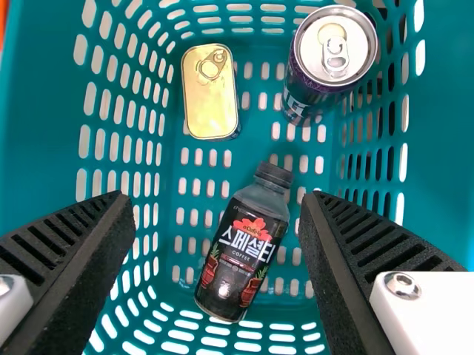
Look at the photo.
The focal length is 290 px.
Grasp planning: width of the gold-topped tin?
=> 5.4 cm.
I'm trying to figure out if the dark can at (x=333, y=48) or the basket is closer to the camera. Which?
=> The dark can.
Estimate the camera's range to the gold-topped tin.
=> 30.4 cm.
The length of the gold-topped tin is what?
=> 10.1 cm.
